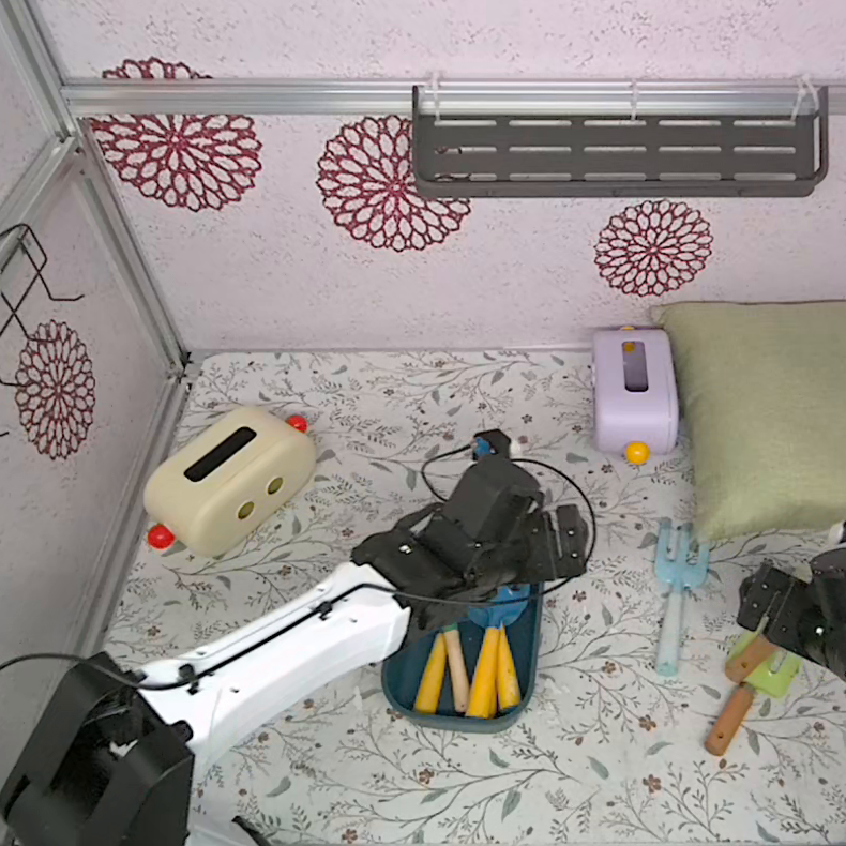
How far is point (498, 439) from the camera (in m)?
0.764
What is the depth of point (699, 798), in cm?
83.2
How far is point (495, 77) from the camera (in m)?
0.943
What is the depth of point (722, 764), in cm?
84.8
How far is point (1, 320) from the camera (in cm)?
81.8
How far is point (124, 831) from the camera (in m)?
0.413
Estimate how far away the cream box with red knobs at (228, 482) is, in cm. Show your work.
Edges: (197, 438), (258, 525)
Physical size: about 13.3 cm
Apparent size = sqrt((258 - 197)^2 + (525 - 438)^2) = 106 px
Focal length: about 800 px
Depth = focal length * physical size / apparent size = 800 * 13.3 / 106 = 100.4 cm
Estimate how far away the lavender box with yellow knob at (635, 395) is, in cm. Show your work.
Edges: (590, 395), (680, 395)
Physical size: about 12.0 cm
Apparent size = 680 - 590 = 90 px
Depth = focal length * physical size / apparent size = 800 * 12.0 / 90 = 106.7 cm
